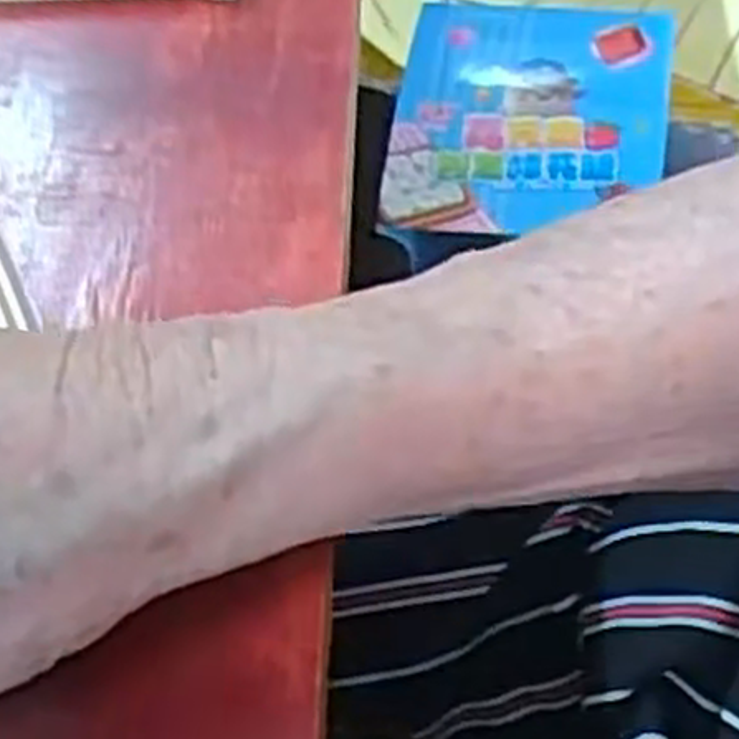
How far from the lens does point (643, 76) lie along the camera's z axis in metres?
0.70

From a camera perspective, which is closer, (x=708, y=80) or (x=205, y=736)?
(x=205, y=736)

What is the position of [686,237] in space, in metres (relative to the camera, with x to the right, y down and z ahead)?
(0.060, -0.025, 0.243)

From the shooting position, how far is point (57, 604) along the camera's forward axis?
19.6cm

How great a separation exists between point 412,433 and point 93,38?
176mm

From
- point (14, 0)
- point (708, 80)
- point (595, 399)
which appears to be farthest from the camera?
point (708, 80)

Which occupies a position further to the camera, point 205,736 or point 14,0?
point 14,0

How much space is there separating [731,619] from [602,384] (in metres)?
0.18

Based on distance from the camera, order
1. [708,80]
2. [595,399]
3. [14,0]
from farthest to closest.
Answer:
[708,80], [14,0], [595,399]

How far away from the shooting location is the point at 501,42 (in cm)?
76.6

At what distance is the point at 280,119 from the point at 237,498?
142mm

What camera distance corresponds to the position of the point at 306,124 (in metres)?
0.32

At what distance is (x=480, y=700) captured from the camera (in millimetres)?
446

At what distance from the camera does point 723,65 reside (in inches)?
38.66

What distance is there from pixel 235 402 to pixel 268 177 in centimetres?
11.6

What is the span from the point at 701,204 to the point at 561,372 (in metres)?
0.05

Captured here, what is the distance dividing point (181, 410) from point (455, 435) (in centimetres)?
4.5

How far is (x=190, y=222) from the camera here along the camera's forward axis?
30.5cm

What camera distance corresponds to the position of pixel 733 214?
0.25 m

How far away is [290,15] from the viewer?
34.1 cm

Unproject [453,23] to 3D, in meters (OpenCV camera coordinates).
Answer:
(0.048, -0.192, 0.737)

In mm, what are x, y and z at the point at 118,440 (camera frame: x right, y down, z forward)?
(-38, 11, 200)
